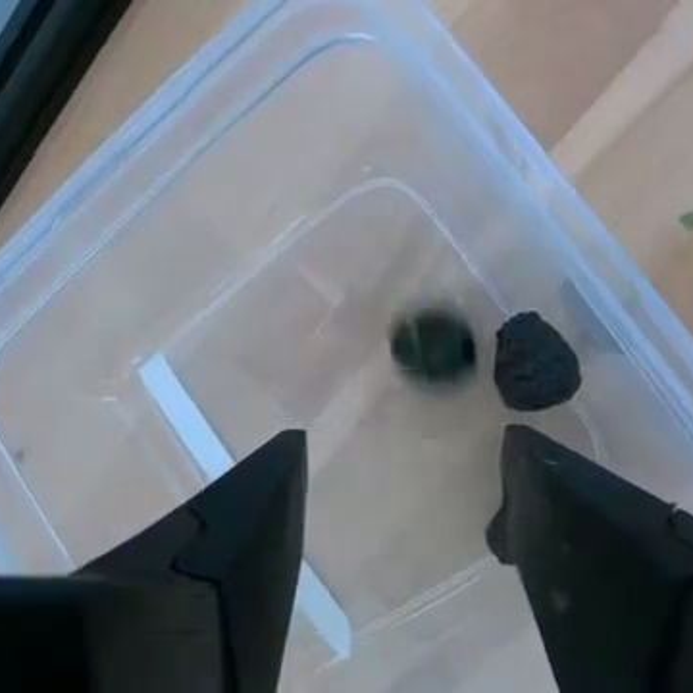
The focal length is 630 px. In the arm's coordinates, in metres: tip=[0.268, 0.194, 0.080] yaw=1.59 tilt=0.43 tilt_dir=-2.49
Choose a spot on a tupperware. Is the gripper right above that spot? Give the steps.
Tupperware: pixel (60, 307)
Spot straight below the gripper: (443, 409)
Error right in the picture ≈ -0.141 m
Error up in the picture ≈ 0.036 m
Picture right, in the arm's axes = (cos(yaw), sin(yaw)) = (cos(1.59), sin(1.59)) = (-0.019, 1.000)
Picture up, in the arm's axes = (-sin(yaw), cos(yaw)) = (-1.000, -0.019)
Move = error right × picture right + error up × picture up = -0.141 × (-0.019, 1.000) + 0.036 × (-1.000, -0.019) = (-0.033, -0.142) m
Goal = tip + move = (0.268, 0.194) + (-0.033, -0.142) = (0.235, 0.052) m
Length of the move = √((-0.033)² + (-0.142)²) = 0.146 m
Lined up (within 0.02 m)? 0.146 ≥ 0.02, so no
